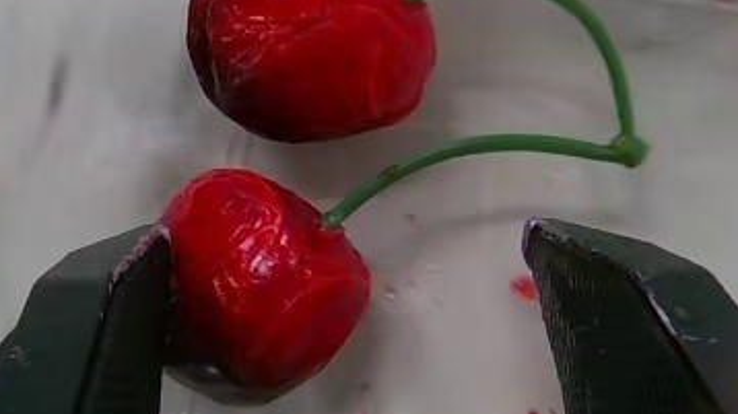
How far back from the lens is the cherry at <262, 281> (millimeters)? approx. 100 millimeters
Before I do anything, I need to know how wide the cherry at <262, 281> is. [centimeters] approx. 2.8 centimeters
